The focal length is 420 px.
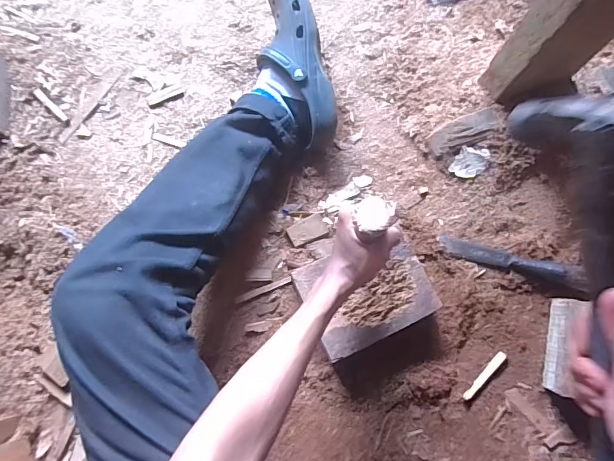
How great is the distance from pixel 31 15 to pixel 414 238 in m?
0.761

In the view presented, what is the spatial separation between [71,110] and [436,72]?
618mm

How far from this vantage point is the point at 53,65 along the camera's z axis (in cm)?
72.2

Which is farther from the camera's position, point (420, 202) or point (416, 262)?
point (420, 202)

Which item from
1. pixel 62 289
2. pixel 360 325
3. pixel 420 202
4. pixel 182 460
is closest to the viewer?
pixel 182 460

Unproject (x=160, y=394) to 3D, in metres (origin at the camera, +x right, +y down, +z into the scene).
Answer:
(-0.142, 0.159, 0.411)

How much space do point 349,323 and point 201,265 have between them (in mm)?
224

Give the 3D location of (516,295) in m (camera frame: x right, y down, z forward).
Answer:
(0.321, 0.099, 0.644)

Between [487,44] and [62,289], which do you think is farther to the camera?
[487,44]

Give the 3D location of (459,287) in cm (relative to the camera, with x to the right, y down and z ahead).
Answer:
(23.3, 8.7, 64.5)

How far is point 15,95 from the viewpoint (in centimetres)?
68.7

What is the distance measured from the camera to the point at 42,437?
1.899ft

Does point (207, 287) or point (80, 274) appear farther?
point (207, 287)

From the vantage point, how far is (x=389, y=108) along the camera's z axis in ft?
2.389

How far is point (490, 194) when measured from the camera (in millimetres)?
662

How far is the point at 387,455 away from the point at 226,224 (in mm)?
394

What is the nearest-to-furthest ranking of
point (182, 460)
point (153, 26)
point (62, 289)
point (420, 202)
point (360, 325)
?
point (182, 460) → point (62, 289) → point (360, 325) → point (420, 202) → point (153, 26)

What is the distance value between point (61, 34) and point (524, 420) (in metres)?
0.977

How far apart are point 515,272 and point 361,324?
0.253 meters

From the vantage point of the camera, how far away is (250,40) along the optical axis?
77.1cm

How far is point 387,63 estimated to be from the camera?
2.467 ft

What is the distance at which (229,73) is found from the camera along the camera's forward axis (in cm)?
75.1

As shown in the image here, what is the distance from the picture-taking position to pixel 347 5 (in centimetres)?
79.3
